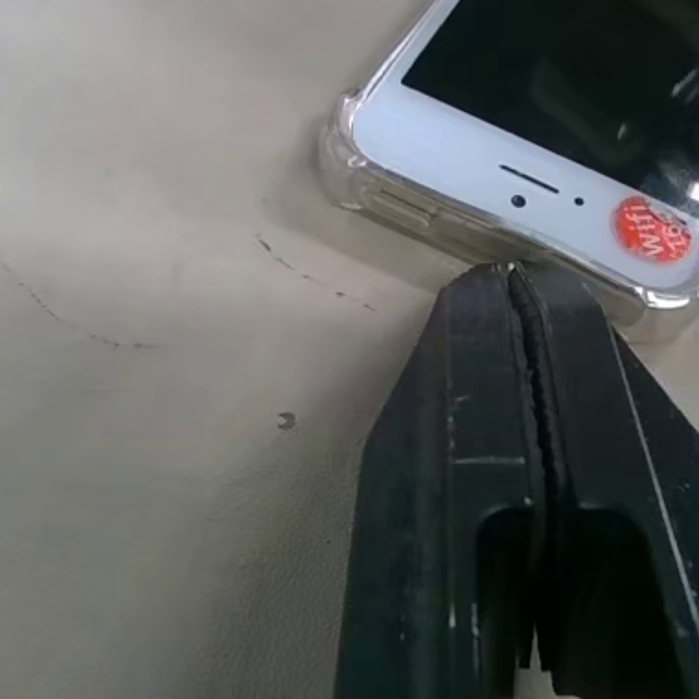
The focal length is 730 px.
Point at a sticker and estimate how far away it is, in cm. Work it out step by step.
Location: (652, 234)
Endpoints: (614, 211), (685, 254)
Span in pixels = √((685 - 614)² + (254 - 211)²) = 83 px
Real span ≈ 1.2 cm
Distance from the camera = focal length × real span / span in pixels = 730 × 1.2 / 83 = 10.6 cm
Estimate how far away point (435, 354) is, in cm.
7.4
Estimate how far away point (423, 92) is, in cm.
11.2
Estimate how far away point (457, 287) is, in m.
0.088
